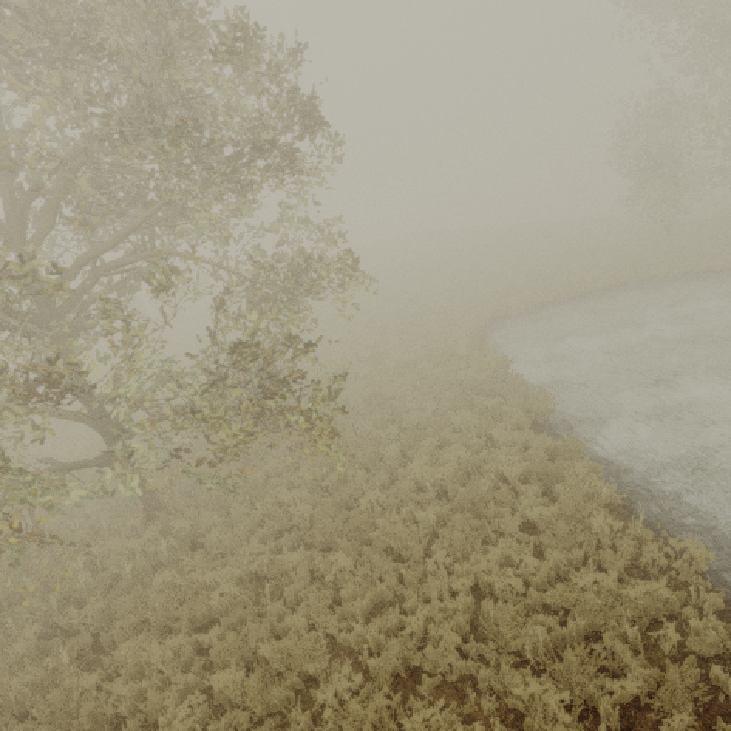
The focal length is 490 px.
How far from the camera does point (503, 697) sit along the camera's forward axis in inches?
231

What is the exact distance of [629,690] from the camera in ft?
17.1

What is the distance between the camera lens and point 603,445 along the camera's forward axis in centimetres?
1058

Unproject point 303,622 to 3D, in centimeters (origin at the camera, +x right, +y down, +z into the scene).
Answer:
(-92, 394, 744)

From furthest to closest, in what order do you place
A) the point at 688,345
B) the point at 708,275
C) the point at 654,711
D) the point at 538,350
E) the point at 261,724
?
1. the point at 708,275
2. the point at 538,350
3. the point at 688,345
4. the point at 261,724
5. the point at 654,711

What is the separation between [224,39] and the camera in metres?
7.52

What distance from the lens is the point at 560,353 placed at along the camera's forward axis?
16.3m

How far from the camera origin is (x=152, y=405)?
754 centimetres

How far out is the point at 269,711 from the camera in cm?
658

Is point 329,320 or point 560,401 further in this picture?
point 329,320

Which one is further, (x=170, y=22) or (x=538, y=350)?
(x=538, y=350)

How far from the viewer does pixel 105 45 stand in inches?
323

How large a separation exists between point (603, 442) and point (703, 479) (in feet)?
7.23

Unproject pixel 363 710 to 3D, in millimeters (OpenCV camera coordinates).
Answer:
(-5, 4267, 5859)

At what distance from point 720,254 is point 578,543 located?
67.0ft

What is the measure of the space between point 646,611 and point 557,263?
22018 mm

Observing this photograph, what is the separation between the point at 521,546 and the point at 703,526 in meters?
3.10

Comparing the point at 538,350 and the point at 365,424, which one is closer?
the point at 365,424

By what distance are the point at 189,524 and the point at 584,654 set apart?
8095mm

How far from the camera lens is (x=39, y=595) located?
990 cm

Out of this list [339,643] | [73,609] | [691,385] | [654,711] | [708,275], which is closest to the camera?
[654,711]
